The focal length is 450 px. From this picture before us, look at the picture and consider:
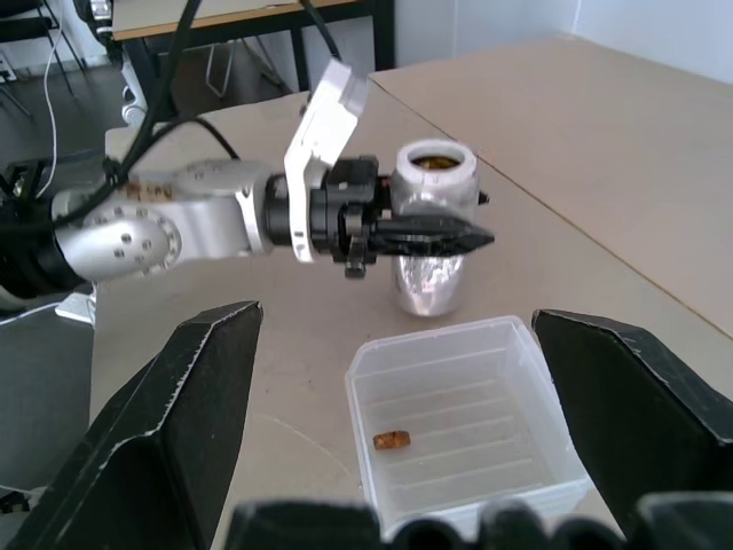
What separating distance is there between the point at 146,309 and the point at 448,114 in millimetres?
446

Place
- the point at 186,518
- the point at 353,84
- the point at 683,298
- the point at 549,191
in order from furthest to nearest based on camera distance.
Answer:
the point at 549,191, the point at 683,298, the point at 353,84, the point at 186,518

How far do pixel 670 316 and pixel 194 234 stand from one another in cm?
32.6

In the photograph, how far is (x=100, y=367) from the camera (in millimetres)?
313

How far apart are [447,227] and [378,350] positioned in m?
0.08

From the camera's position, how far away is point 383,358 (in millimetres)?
277

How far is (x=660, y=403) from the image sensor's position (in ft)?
0.21

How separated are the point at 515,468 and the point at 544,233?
21.9cm

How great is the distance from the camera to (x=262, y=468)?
0.837ft

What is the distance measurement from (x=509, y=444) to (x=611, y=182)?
313 mm

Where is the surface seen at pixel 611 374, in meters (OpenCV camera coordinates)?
(0.042, 0.017, 0.075)

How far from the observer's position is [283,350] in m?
0.32

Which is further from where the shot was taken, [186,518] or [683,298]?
[683,298]

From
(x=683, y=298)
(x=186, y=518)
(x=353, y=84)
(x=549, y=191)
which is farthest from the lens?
(x=549, y=191)

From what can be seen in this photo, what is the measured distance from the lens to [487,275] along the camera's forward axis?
35.7 centimetres

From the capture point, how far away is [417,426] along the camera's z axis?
0.875 feet

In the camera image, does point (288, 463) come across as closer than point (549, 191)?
Yes

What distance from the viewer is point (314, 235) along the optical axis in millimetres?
274

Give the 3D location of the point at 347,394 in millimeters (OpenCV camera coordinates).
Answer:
(-8, 75, 285)

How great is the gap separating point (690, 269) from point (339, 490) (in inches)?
12.25

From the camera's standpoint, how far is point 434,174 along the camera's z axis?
0.883 ft

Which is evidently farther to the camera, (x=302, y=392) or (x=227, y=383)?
(x=302, y=392)

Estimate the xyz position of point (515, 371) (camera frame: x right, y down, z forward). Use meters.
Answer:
(0.098, 0.061, 0.285)
